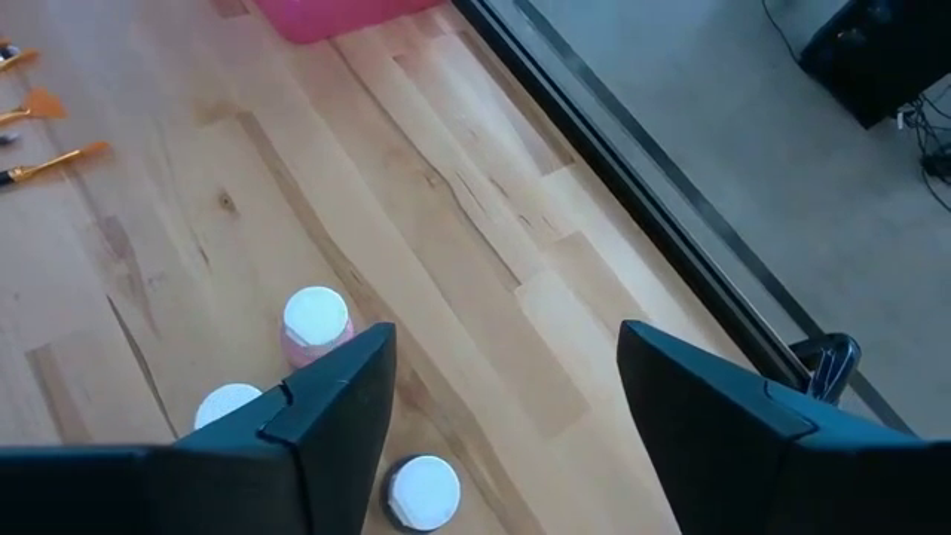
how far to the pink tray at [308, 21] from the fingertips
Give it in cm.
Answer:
39.5
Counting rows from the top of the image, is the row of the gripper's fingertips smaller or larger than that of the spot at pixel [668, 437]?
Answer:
smaller
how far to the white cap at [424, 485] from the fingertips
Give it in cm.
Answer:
11.0
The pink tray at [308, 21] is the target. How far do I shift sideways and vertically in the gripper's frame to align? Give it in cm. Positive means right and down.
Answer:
(-14.9, -10.3)
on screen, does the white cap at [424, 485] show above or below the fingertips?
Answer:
below
